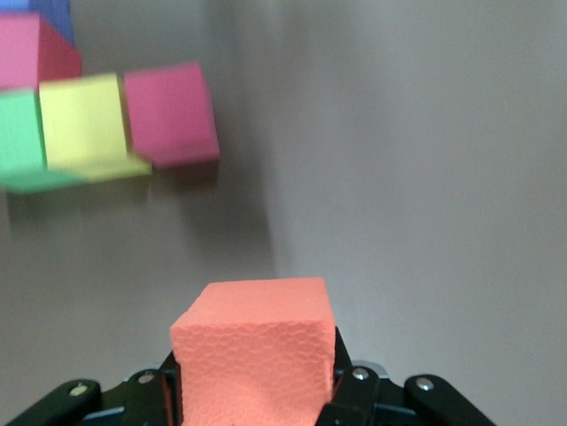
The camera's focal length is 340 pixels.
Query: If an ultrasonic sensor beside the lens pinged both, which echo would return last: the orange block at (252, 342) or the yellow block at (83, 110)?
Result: the yellow block
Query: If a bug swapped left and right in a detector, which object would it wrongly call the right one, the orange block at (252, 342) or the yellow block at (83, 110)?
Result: the yellow block
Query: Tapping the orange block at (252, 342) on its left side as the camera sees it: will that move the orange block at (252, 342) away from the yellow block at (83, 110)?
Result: yes
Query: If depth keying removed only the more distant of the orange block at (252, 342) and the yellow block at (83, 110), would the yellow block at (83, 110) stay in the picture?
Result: no
